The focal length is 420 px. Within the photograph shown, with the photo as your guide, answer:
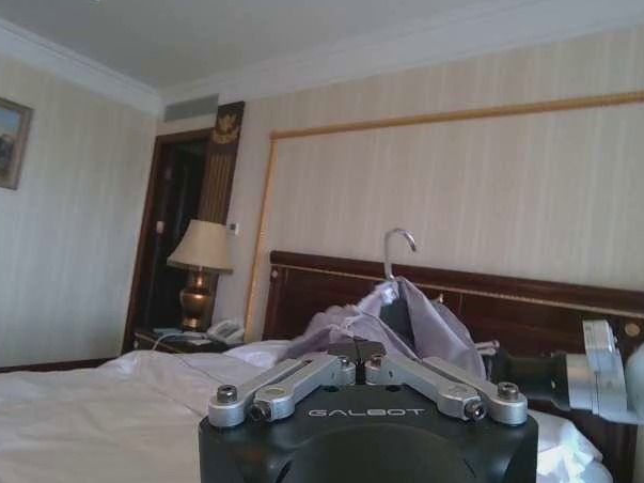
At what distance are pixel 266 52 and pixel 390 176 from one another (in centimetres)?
133.1

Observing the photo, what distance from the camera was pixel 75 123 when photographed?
3.382 m

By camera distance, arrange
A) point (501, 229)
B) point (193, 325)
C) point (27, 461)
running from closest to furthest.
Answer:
point (27, 461), point (501, 229), point (193, 325)

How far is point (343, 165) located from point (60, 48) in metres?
2.445

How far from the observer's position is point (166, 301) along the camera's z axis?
3.865 metres

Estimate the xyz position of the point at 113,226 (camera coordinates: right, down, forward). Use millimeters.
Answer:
(-1797, -133, 3662)

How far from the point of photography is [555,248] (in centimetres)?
176.8

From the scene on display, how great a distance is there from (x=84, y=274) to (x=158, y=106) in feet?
5.361

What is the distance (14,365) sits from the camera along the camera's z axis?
10.367ft

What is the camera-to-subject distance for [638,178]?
1625mm

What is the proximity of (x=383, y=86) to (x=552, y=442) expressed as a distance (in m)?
1.947

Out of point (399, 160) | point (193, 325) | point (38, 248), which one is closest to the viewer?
point (399, 160)

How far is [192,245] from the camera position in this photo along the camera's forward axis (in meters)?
2.736

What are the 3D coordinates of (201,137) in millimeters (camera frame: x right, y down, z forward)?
(-974, -843, 3442)

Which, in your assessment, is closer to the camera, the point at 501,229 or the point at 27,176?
the point at 501,229

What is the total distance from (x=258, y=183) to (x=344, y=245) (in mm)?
879

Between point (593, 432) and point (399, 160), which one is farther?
point (399, 160)

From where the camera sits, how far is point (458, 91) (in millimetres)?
2146

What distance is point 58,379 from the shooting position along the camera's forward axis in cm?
150.4

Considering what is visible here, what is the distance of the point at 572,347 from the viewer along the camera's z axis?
5.327 ft

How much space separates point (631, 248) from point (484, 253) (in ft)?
1.861

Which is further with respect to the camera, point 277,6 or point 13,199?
point 13,199

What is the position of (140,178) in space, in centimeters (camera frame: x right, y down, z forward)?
(-163.0, -56.1, 382.0)
